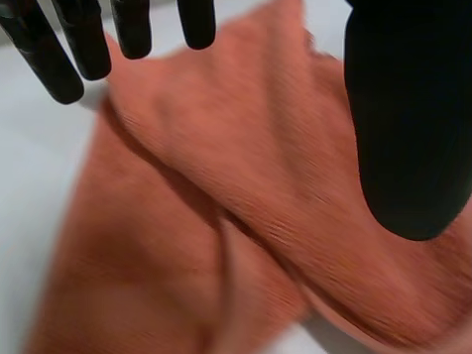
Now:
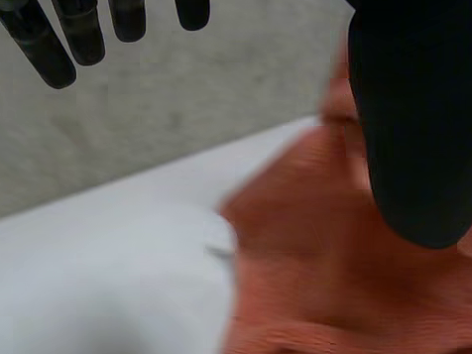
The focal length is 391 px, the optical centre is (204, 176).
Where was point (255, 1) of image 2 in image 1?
out of view
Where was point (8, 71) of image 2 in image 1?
out of view
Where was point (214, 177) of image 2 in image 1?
[167, 24]
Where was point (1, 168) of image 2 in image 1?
out of view
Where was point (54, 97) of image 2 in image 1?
out of view
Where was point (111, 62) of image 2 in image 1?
out of view
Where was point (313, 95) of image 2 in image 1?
out of view
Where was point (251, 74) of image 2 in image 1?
out of view
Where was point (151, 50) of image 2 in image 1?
out of view
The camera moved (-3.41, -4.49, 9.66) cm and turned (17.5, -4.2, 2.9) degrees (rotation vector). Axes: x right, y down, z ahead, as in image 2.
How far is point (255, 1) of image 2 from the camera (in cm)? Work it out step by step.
Match in image 1: out of view, so can't triangulate
Depth by eye ≈ 73.1 cm
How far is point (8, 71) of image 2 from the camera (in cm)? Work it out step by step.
Match in image 1: out of view, so can't triangulate
Depth by eye ≈ 53.5 cm
